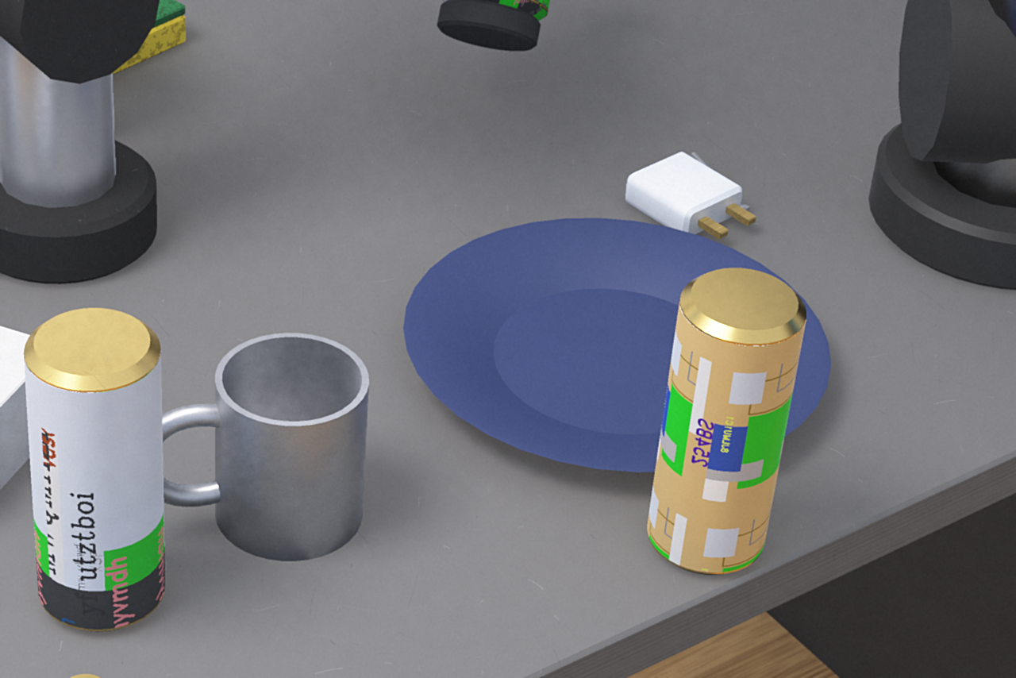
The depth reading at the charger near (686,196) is 1233 mm.
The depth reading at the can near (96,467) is 903 mm.
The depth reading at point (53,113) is 1120 mm.
